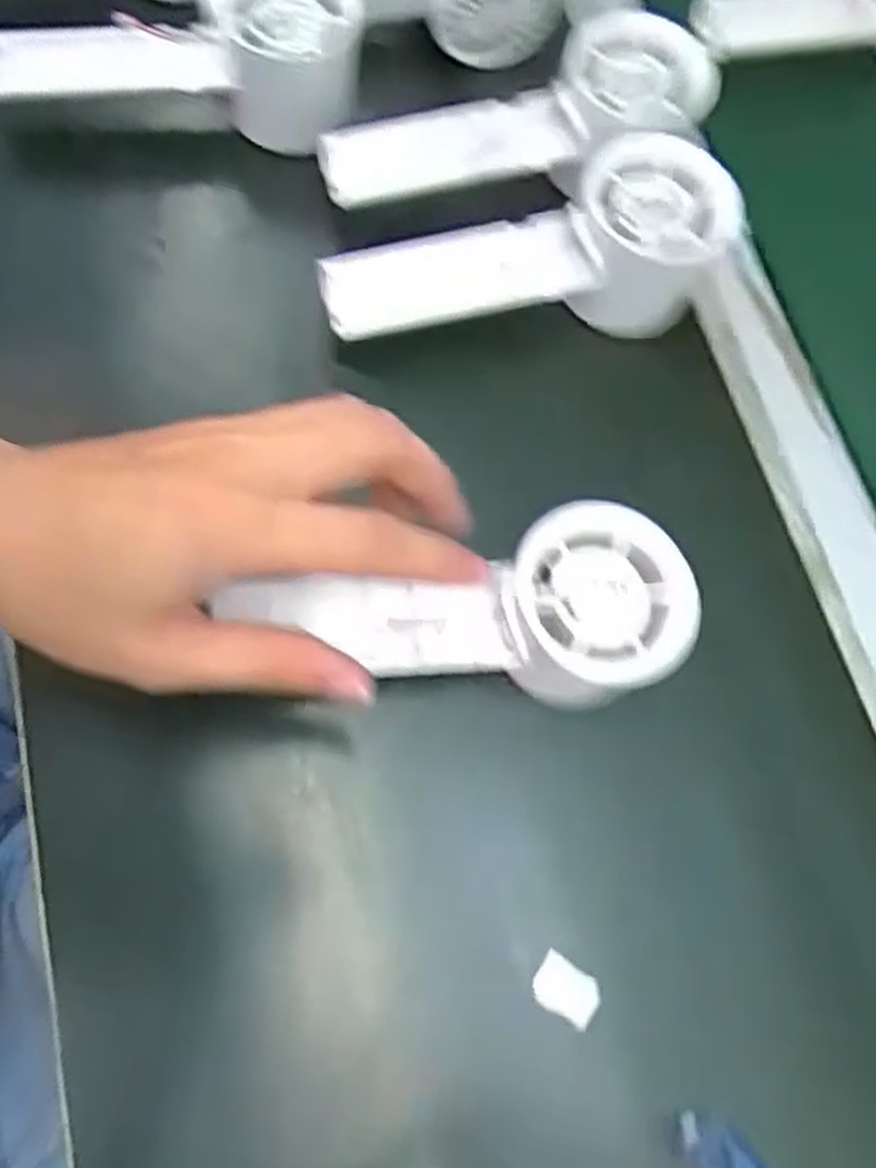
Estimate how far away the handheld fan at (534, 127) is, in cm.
38.0
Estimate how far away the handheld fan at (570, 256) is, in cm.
36.8
